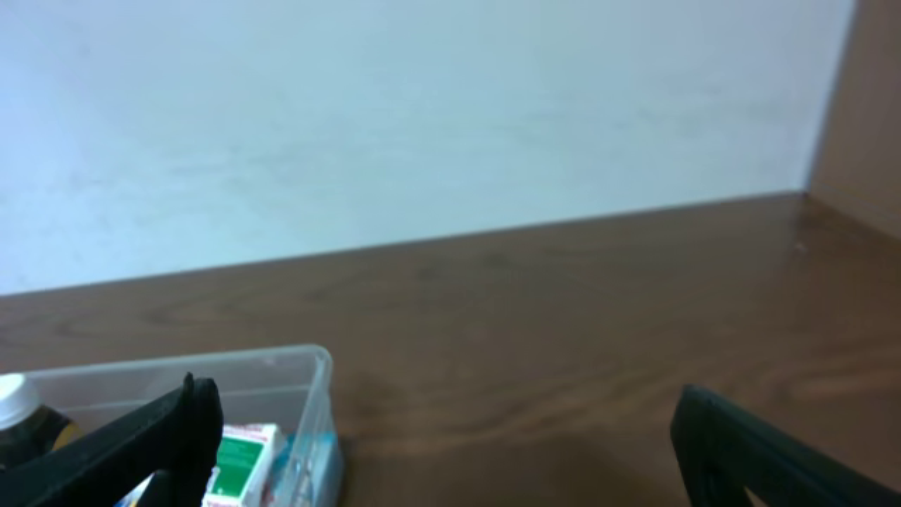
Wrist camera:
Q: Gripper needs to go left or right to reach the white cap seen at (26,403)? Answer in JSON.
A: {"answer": "left"}
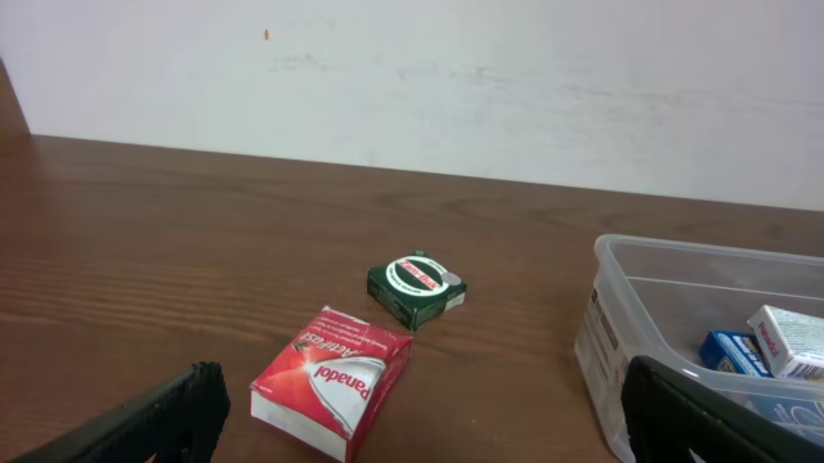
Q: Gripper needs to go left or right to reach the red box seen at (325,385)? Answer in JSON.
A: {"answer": "left"}
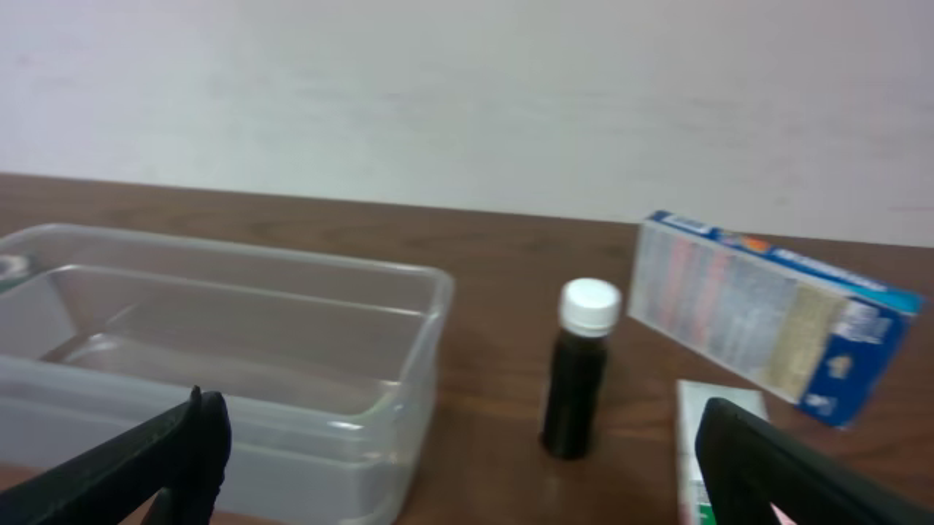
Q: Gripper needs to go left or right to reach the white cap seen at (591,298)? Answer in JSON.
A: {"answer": "right"}
